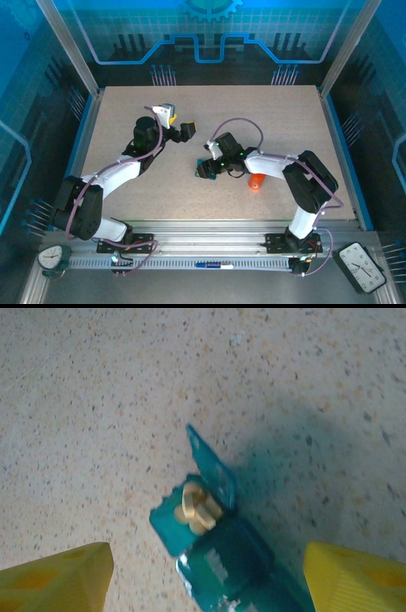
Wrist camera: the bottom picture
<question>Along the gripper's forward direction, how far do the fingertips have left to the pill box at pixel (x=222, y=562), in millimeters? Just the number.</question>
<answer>11</answer>
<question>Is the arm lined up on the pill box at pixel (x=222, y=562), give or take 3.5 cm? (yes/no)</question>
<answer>yes</answer>
